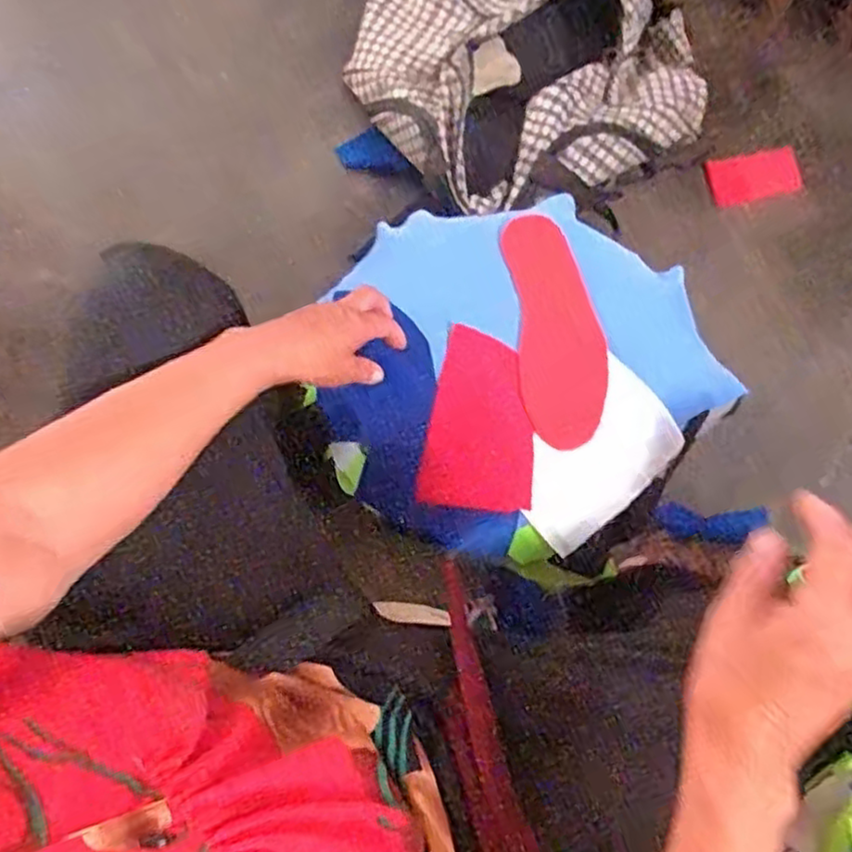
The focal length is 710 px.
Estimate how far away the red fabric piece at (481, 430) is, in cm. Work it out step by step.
Endpoints: (486, 334), (467, 509)
Actual size ≈ 15.8 cm
Size in the image = √((486 − 467)² + (509 − 334)²) = 176 px
Distance from the camera = focal length × actual size ÷ size in the image = 710 × 15.8 ÷ 176 = 63.7 cm
